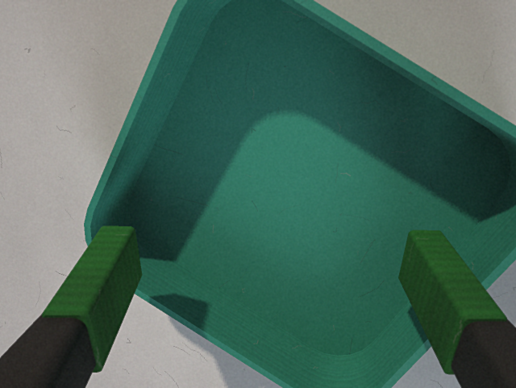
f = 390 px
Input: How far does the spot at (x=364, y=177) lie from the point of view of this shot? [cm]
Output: Depth: 11.1 centimeters.
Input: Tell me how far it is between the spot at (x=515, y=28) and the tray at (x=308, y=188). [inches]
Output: I get 2.6 inches.
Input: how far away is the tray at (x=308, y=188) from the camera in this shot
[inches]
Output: About 4.6 inches from the camera.
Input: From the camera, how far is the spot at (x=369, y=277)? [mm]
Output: Around 120 millimeters.
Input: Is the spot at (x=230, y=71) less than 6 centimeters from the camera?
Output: no
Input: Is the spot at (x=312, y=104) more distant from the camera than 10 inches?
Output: no
